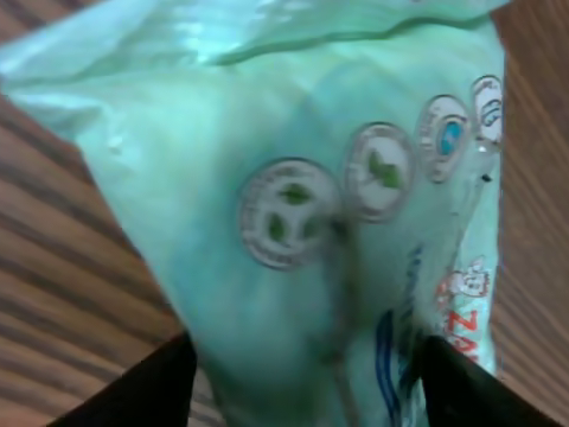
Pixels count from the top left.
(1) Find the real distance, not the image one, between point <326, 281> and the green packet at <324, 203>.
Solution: 0.016 meters
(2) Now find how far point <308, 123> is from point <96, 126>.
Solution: 0.039 meters
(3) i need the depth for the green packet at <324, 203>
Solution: 0.076 meters
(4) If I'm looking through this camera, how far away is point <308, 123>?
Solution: 0.074 meters
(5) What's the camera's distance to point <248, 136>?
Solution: 0.072 meters
